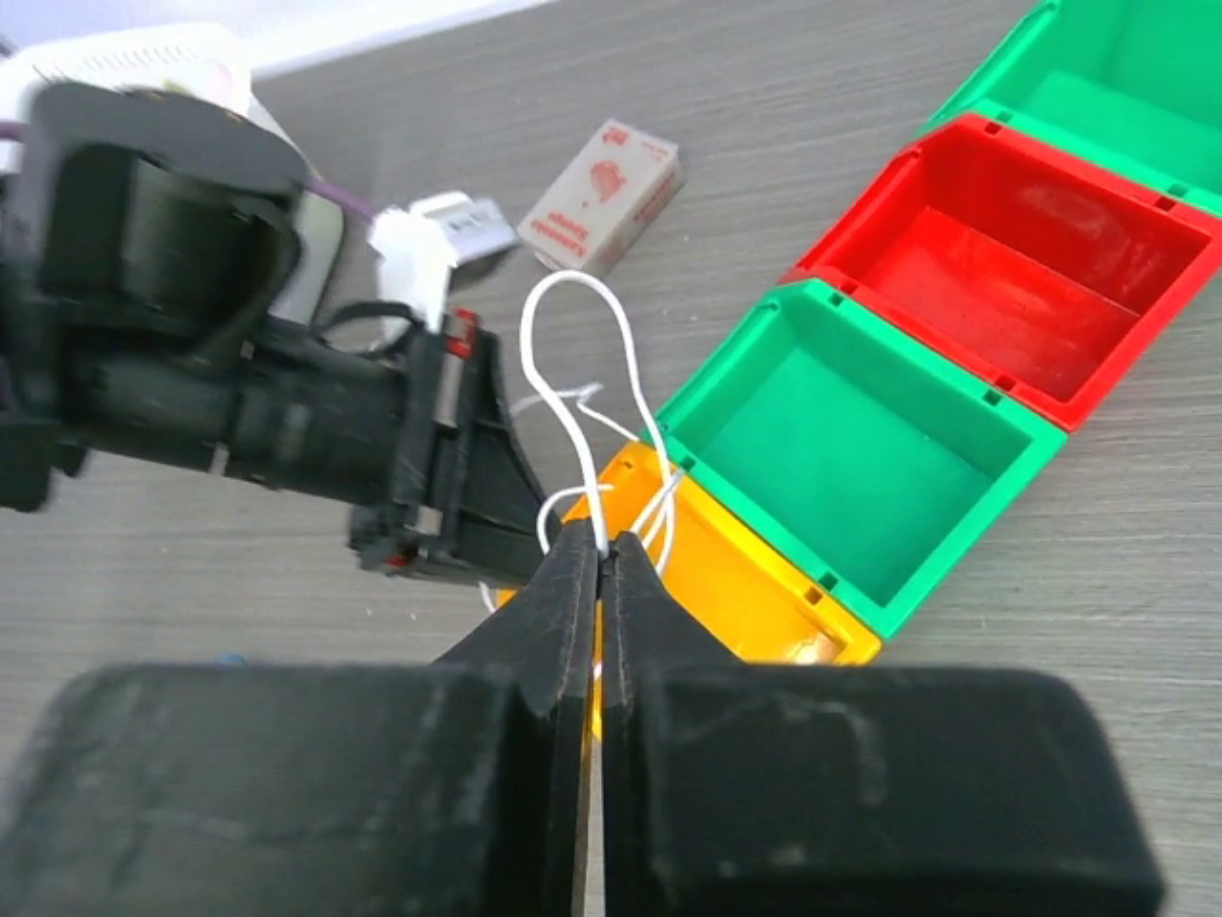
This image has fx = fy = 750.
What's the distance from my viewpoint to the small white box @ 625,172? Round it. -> Approximately 20 inches.
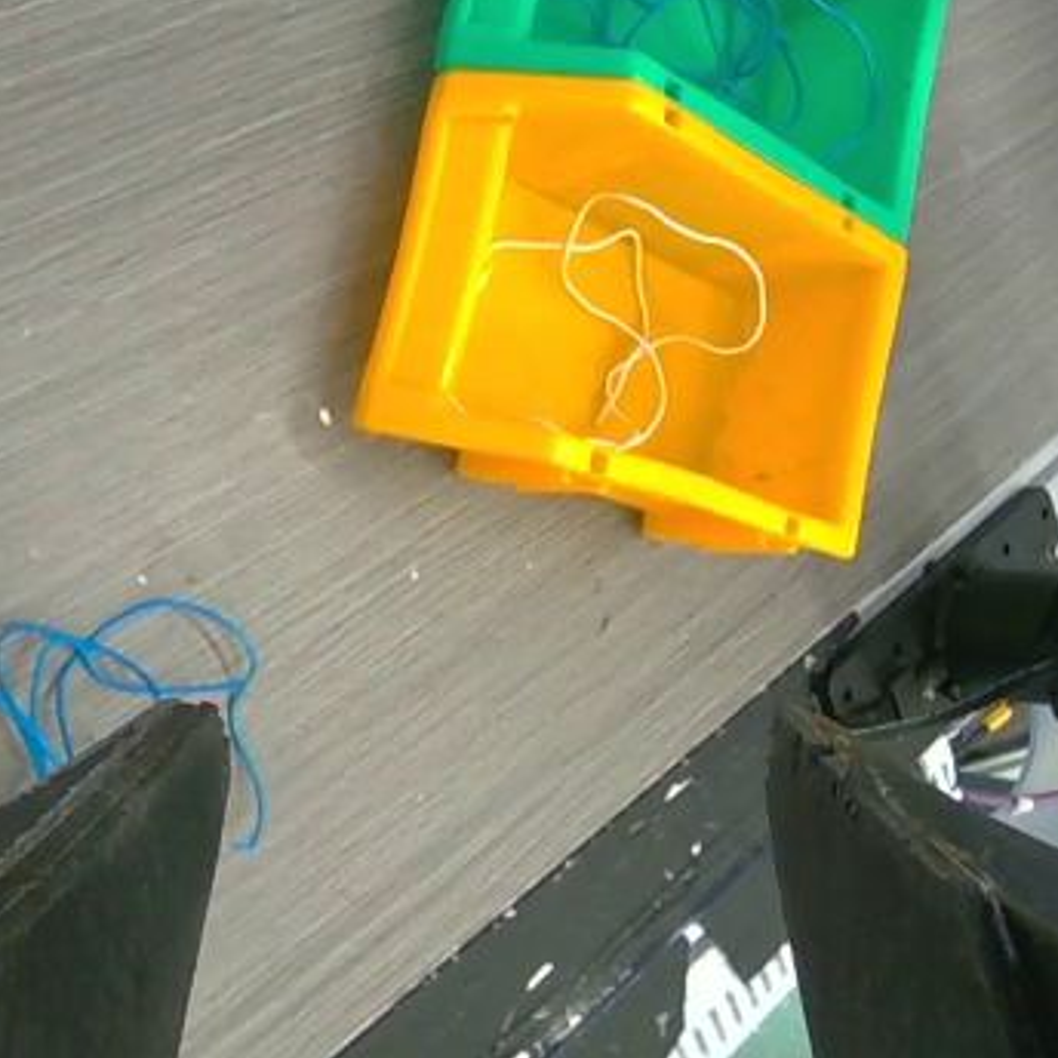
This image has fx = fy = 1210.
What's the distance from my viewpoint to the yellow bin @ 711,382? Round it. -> Approximately 19 inches.
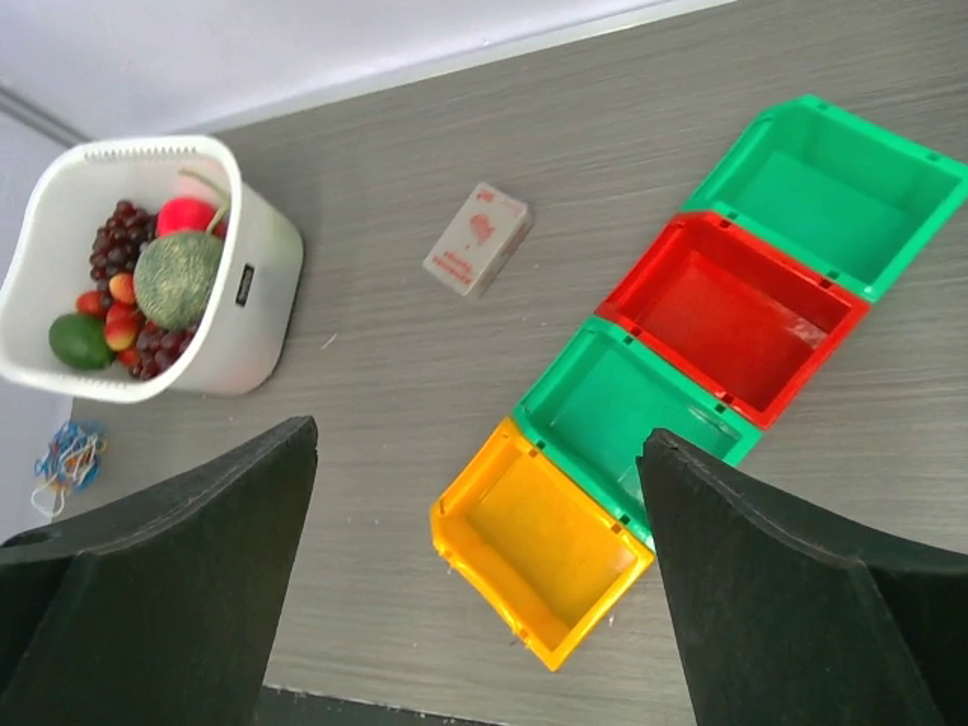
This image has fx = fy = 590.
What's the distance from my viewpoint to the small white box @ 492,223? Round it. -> Approximately 24 inches.
